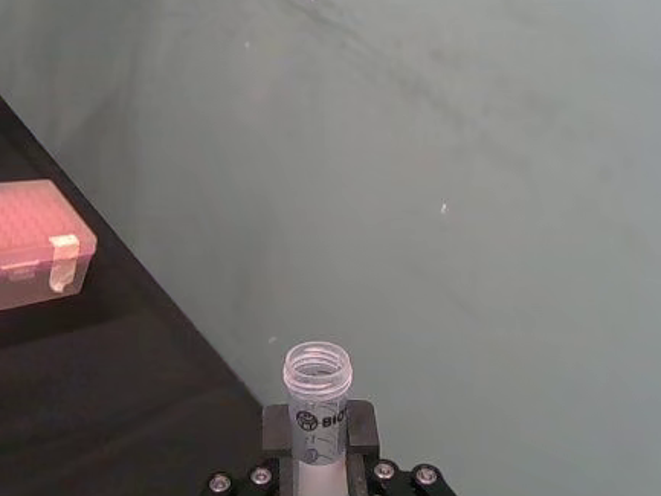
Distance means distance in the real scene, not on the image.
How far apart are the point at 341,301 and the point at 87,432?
49.7 centimetres

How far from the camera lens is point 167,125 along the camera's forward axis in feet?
3.27

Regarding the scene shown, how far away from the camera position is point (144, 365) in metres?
0.43

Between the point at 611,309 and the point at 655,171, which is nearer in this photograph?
the point at 655,171

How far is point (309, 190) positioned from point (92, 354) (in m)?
0.46

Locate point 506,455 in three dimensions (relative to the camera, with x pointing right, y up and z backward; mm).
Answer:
(204, -242, -730)

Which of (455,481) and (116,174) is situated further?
(116,174)

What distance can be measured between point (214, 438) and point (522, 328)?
1.320 feet

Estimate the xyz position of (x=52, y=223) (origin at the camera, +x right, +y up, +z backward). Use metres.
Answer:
(-0.202, 0.018, -0.423)

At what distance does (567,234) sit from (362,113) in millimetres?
283

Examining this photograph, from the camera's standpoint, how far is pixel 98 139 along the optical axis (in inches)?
44.59

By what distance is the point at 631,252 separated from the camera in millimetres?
598

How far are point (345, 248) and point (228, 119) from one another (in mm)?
277

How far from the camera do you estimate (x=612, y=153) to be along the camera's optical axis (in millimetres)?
591

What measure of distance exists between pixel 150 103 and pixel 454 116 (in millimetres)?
567

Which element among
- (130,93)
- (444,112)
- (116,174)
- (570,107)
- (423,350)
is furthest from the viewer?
(116,174)

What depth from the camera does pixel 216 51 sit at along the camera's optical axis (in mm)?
890

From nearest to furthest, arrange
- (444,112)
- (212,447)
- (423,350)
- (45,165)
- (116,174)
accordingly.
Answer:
(212,447) < (45,165) < (444,112) < (423,350) < (116,174)

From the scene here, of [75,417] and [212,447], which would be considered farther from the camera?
[212,447]

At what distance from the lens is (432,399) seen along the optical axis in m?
0.78

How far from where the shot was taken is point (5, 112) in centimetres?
60.2

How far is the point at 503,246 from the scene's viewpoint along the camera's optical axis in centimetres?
67.9

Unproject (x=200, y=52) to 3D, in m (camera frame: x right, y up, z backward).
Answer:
(-0.203, 0.306, -0.911)
